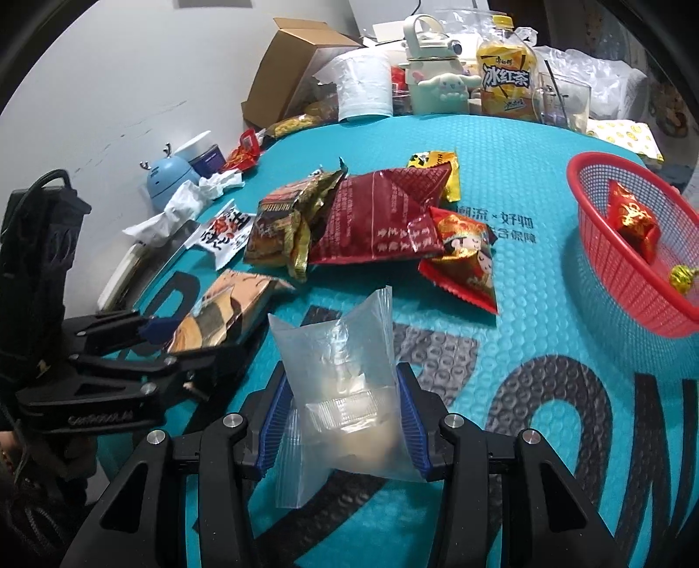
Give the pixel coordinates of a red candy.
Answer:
(634, 223)

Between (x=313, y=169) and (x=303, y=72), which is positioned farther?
(x=303, y=72)

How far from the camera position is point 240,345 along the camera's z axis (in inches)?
5.92

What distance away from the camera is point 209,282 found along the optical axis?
0.235 meters

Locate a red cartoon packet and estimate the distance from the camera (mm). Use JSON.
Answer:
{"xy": [463, 262], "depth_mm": 131}

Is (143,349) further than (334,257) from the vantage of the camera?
Yes

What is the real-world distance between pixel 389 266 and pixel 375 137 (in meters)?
0.240

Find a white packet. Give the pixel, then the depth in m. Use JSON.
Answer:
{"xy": [223, 232], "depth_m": 0.245}

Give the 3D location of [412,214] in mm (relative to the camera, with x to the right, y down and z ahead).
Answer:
(43, -52, 158)

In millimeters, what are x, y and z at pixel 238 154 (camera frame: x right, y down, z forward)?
(-185, -254, 399)

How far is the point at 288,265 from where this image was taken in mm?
178

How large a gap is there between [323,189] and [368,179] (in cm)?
4.0

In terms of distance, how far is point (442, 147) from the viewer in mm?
265

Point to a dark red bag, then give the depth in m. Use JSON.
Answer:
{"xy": [380, 219], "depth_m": 0.158}

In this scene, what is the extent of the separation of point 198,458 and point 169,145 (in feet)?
1.410

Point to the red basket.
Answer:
(612, 271)

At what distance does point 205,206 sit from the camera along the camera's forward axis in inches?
13.62

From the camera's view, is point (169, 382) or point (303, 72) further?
point (303, 72)

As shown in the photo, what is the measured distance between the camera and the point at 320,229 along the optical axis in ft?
0.608

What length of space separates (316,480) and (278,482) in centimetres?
2.1

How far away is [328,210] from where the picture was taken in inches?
7.27

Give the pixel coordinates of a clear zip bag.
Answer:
[345,363]

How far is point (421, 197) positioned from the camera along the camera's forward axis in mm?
165
